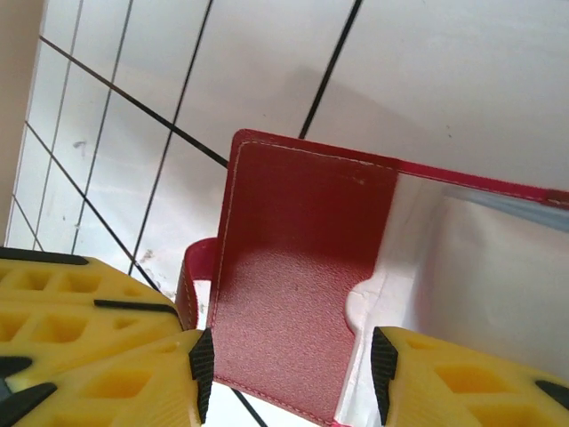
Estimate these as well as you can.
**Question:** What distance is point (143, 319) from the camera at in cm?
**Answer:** about 9.5cm

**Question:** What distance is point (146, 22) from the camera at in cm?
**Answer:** about 24.6cm

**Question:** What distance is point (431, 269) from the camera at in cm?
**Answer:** about 11.8cm

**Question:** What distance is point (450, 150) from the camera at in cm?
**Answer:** about 11.8cm

